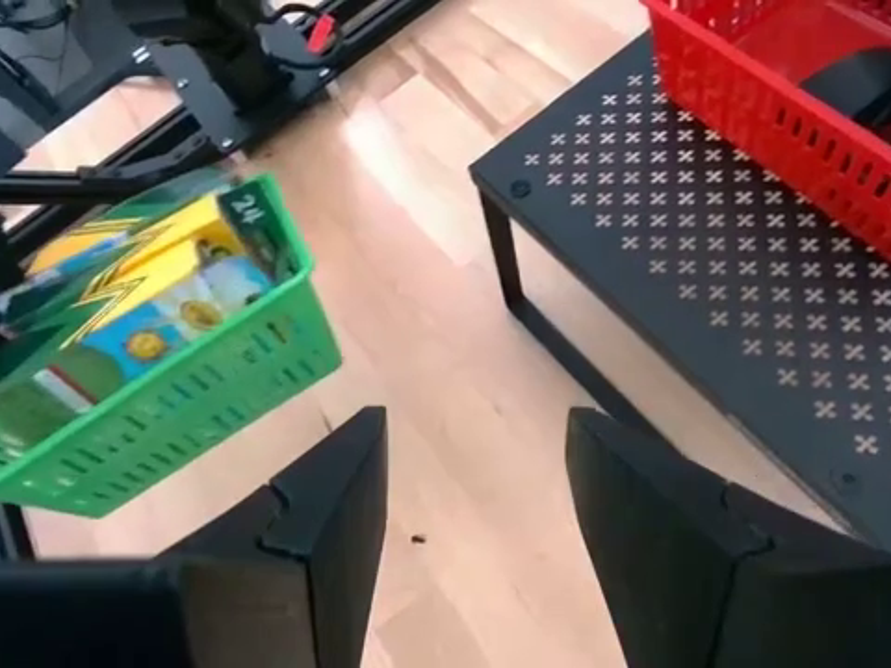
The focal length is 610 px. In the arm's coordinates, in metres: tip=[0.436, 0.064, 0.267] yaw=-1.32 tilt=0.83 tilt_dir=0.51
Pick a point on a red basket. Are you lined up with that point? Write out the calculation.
Red basket: at (845, 175)
Going straight down, the gripper lands at: (578, 557)
Error right in the picture ≈ 0.113 m
Error up in the picture ≈ 0.108 m
Picture right, in the arm's axes = (cos(yaw), sin(yaw)) = (cos(-1.32), sin(-1.32)) = (0.248, -0.969)
Picture up, in the arm's axes = (-sin(yaw), cos(yaw)) = (0.969, 0.248)
Move = error right * picture right + error up * picture up = 0.113 * (0.248, -0.969) + 0.108 * (0.969, 0.248) = (0.133, -0.083) m
Goal = tip + move = (0.436, 0.064) + (0.133, -0.083) = (0.569, -0.019) m
Length of the move = sqrt(0.133^2 + (-0.083)^2) = 0.157 m
Lined up (within 0.02 m)? 0.157 >= 0.02, so no
